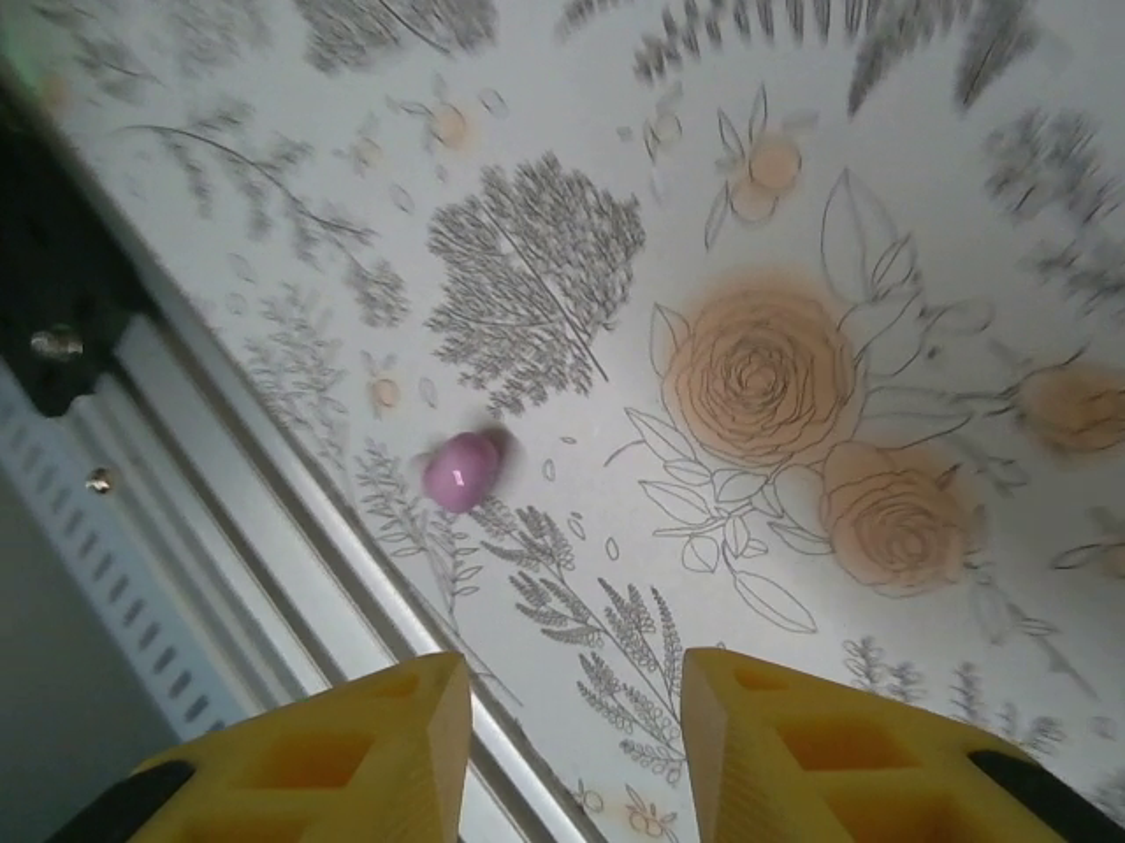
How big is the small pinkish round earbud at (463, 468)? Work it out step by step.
Real size ≈ 2.1 cm
Edge pixels: (440, 505), (485, 436)
Size in pixels = √((485 − 440)² + (505 − 436)²) = 82 px
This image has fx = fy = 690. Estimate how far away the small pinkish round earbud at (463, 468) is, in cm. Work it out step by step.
Depth = focal length × real size ÷ size in pixels = 690 × 2.1 ÷ 82 = 17.7 cm
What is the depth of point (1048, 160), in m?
0.12
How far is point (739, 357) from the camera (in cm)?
14.8
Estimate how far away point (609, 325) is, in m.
0.16
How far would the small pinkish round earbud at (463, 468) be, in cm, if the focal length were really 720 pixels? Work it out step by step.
Depth = focal length × real size ÷ size in pixels = 720 × 2.1 ÷ 82 = 18.4 cm
